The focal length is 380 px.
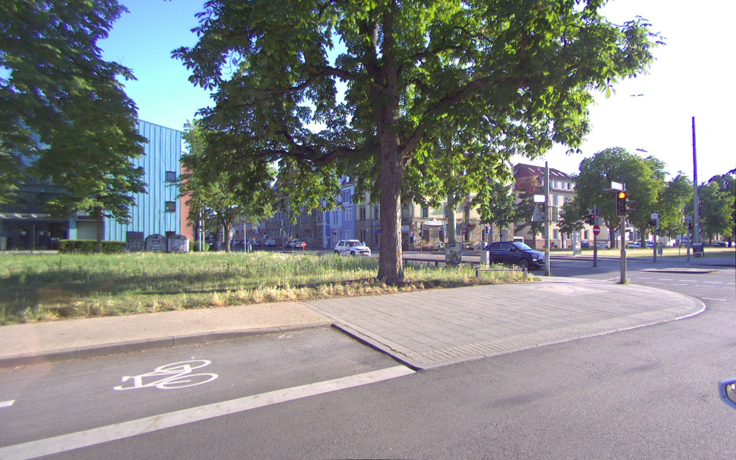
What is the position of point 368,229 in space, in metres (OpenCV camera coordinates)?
(-0.37, -0.54, 64.35)

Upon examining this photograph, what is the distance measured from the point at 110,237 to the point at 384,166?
4001 centimetres

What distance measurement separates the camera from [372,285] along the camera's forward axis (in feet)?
30.1

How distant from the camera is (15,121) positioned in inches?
355

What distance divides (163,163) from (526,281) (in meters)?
42.2

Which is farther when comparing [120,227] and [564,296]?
[120,227]

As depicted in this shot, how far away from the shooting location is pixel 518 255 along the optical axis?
20.1 meters

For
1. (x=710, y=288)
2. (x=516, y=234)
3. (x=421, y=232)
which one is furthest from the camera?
(x=516, y=234)

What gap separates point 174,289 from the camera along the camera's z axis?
8.26 meters

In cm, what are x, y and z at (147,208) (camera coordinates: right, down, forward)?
(-2422, -251, 4087)

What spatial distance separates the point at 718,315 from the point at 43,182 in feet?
41.3

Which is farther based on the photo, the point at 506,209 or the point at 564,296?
the point at 506,209

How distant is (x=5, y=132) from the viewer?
907 cm

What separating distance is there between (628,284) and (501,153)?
593cm

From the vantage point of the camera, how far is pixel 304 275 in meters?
10.5

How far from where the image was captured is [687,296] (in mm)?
9466

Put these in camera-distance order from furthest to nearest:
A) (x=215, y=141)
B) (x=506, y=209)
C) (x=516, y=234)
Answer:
(x=516, y=234) > (x=506, y=209) > (x=215, y=141)

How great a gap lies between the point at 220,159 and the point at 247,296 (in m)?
5.12

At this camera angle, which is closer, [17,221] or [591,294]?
[591,294]

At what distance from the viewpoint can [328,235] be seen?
7636cm

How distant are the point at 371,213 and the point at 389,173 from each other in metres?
54.1

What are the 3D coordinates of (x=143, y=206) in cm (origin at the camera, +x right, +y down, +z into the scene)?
(-2449, -268, 4072)

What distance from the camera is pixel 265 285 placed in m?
8.42
